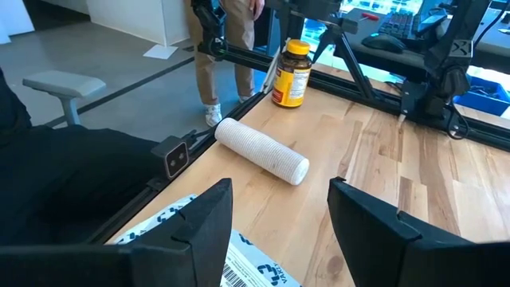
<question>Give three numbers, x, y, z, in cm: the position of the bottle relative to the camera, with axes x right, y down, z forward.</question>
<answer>(7.2, -16.5, 52.1)</answer>
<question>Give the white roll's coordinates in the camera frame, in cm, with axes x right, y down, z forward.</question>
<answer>(1.1, 1.3, 39.8)</answer>
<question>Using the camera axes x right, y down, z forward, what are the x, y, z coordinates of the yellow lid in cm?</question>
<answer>(7.7, -19.3, 51.5)</answer>
